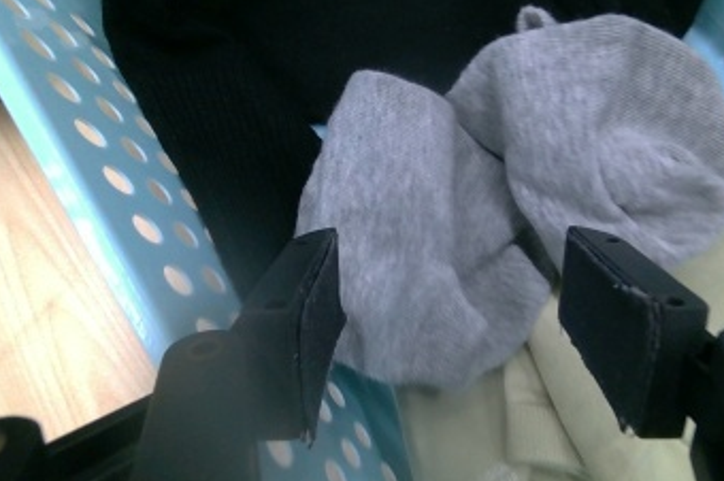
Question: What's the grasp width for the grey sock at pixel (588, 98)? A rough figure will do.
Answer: about 0.06 m

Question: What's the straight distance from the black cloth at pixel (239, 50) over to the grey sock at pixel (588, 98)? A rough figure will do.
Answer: about 0.13 m

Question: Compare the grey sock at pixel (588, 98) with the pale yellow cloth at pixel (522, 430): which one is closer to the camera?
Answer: the grey sock

